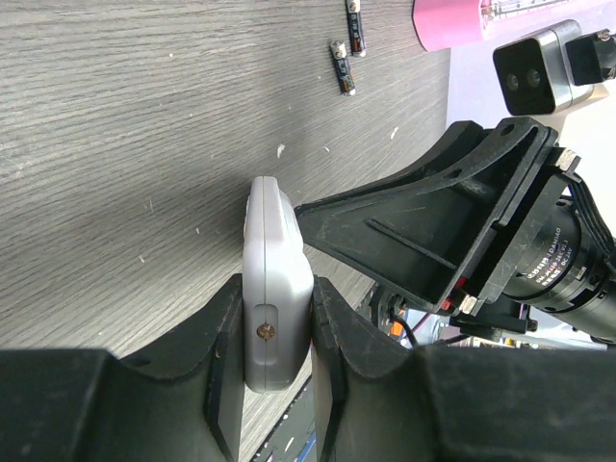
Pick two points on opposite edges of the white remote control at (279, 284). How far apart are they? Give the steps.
Real size ≈ 2.0 cm
Edge pixels: (243, 284), (313, 284)
Size in pixels = 313 − 243 = 70 px
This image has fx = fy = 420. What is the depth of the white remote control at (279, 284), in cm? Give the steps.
Distance from the camera = focal length × real size / size in pixels = 420 × 2.0 / 70 = 12.0 cm
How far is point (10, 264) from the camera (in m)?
0.129
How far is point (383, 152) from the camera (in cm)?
42.3
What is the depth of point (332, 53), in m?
0.295
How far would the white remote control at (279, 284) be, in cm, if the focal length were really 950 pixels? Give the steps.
Distance from the camera = focal length × real size / size in pixels = 950 × 2.0 / 70 = 27.1 cm
